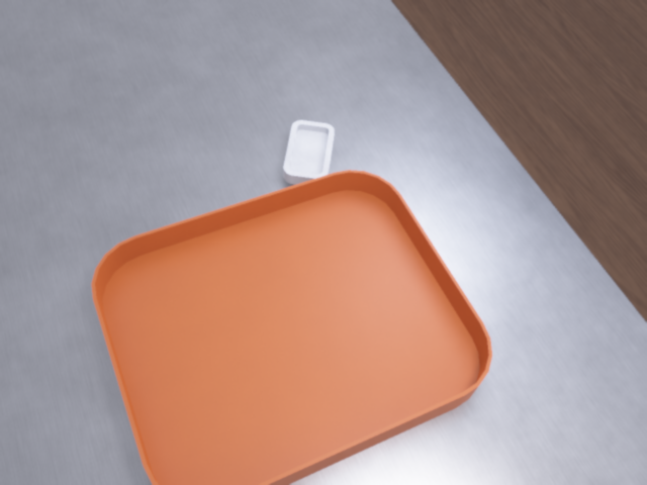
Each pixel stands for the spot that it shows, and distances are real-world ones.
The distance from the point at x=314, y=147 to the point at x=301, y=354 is 22.2 centimeters.
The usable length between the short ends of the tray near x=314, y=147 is 6.2 centimeters.
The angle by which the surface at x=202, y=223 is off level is 90 deg.
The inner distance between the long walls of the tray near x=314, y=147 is 3.2 centimeters.
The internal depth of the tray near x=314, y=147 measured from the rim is 0.8 centimeters.
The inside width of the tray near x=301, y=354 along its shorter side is 22.7 centimeters.
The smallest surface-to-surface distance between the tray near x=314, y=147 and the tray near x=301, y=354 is 1.0 centimeters.
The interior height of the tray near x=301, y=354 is 2.7 centimeters.
